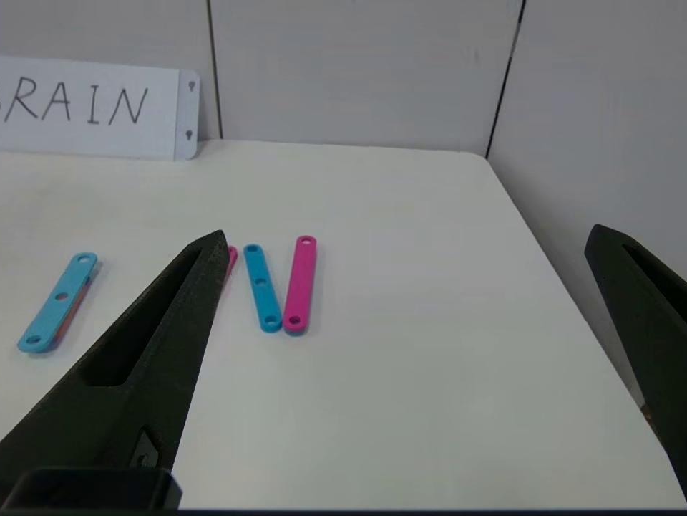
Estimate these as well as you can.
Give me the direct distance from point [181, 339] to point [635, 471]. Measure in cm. 31.6 cm
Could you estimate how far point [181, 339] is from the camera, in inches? 3.8 in
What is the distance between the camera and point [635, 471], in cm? 28.6 cm
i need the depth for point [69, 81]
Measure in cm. 61.7 cm
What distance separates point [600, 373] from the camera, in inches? 14.0 in
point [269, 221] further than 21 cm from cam yes
